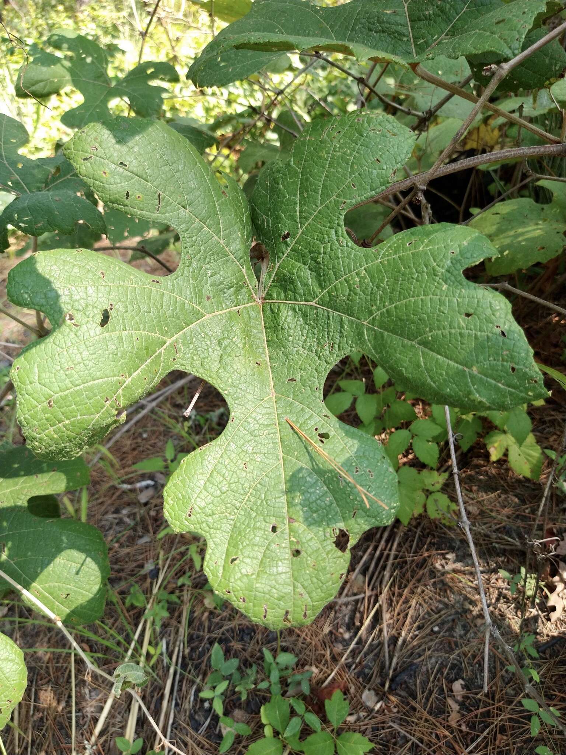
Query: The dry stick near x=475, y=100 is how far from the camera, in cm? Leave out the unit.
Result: 25.7
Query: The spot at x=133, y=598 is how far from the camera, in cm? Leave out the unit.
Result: 38.6
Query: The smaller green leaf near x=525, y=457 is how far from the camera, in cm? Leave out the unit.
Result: 35.9
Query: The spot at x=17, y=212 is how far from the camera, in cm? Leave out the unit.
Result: 25.9
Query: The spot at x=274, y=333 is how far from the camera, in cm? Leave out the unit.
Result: 25.3
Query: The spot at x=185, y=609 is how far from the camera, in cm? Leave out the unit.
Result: 37.3
